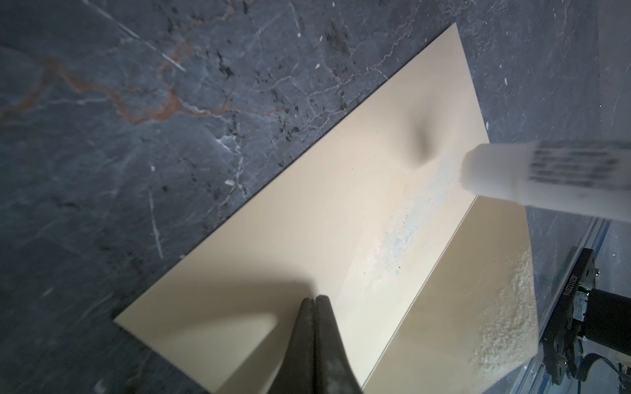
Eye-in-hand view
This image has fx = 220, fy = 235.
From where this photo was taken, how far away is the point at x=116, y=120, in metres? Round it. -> Roughly 0.06 m
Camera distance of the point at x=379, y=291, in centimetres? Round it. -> Roughly 12 cm
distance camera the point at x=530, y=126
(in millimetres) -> Roughly 223 mm
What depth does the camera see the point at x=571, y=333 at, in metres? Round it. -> Roughly 0.27 m
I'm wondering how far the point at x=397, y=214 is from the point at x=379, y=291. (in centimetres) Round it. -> Roughly 4 cm
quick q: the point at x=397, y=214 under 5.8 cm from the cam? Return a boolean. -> False
